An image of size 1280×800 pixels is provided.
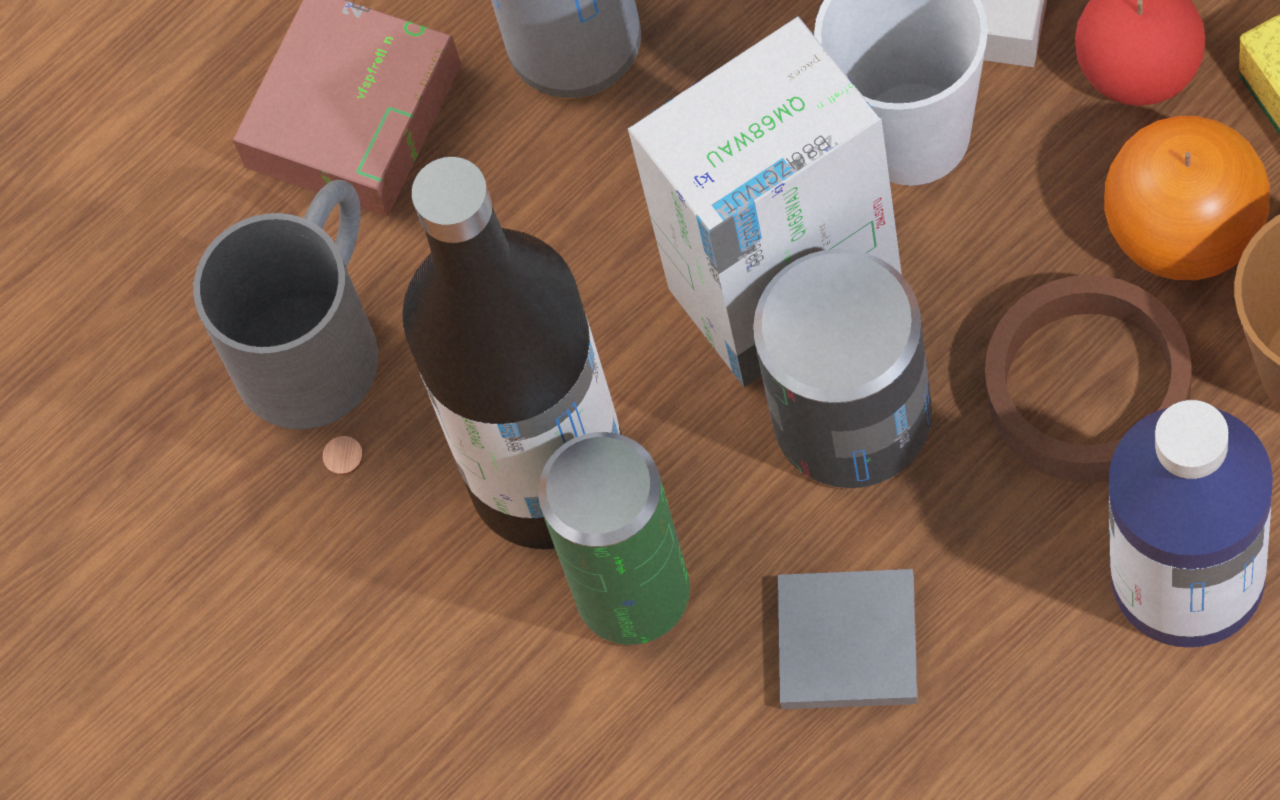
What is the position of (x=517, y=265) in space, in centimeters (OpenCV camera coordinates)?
(-5.1, -5.6, 170.9)

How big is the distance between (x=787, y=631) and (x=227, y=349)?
285mm

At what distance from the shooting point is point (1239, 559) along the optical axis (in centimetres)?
177.0

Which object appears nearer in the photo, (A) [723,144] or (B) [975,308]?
(A) [723,144]

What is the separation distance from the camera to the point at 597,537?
5.790ft

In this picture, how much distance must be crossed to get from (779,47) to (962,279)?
0.618ft

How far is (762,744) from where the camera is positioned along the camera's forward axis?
1860 mm

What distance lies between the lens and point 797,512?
6.241ft

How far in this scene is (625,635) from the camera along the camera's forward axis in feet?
6.133

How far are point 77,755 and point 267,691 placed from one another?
0.092 metres

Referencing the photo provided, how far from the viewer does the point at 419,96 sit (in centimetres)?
197.4

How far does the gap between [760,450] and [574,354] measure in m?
0.185

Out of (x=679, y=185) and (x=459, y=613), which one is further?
(x=459, y=613)

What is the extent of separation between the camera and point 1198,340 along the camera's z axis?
191.3 cm

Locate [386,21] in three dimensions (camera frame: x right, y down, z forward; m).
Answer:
(-0.122, -0.183, 1.992)

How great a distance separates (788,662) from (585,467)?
0.505 feet

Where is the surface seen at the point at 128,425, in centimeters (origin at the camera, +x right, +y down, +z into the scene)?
(-24.2, 1.2, 195.8)

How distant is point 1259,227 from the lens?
188.8 centimetres

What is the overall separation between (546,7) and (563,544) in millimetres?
276

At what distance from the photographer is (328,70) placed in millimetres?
1985
